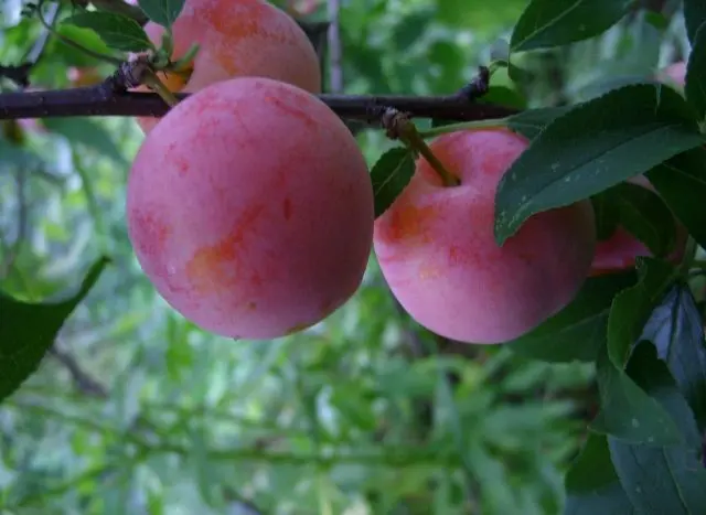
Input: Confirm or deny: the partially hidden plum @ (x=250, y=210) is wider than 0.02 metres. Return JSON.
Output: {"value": true}
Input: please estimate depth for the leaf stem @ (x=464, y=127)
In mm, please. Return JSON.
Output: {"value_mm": 266}
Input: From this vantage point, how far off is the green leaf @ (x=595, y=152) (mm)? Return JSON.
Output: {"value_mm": 239}
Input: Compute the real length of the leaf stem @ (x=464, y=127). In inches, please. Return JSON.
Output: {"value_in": 0.8}
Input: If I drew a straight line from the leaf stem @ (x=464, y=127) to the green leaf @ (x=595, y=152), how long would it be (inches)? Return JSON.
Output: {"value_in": 1.4}
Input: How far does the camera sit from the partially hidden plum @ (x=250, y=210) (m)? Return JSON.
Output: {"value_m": 0.225}
